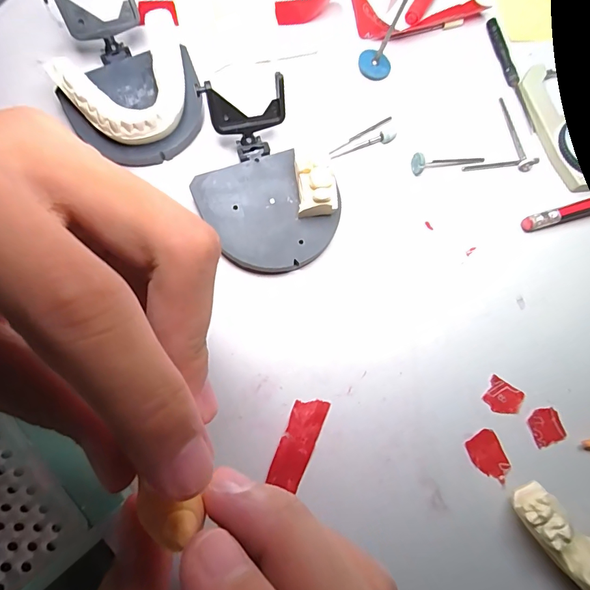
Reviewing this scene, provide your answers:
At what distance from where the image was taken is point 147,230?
0.095 meters

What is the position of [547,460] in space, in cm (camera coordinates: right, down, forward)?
(11.7, 7.6, 17.9)

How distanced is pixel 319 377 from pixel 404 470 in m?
0.056

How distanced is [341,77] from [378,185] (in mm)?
72

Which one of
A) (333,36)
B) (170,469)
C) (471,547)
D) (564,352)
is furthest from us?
(333,36)

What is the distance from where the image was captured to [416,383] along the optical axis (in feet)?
0.610

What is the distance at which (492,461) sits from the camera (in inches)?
7.00

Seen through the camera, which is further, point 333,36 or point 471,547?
point 333,36

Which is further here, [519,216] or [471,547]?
[519,216]

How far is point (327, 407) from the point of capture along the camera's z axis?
0.182 m

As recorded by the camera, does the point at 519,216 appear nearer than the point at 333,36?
Yes

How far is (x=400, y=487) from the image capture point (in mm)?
174

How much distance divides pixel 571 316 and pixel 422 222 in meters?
0.088

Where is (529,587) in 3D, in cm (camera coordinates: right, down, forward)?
(10.1, 12.6, 16.7)

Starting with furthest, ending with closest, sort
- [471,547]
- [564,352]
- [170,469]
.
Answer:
1. [564,352]
2. [471,547]
3. [170,469]

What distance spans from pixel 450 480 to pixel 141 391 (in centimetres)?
15.6

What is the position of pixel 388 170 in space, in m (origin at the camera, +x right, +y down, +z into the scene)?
(0.052, -0.069, 0.215)

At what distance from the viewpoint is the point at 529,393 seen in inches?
7.31

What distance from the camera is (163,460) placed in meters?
0.080

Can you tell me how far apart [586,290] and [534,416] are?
2.84 inches

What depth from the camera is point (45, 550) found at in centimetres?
14.6

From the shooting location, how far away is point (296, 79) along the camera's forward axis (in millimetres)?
224

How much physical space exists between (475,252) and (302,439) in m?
0.130
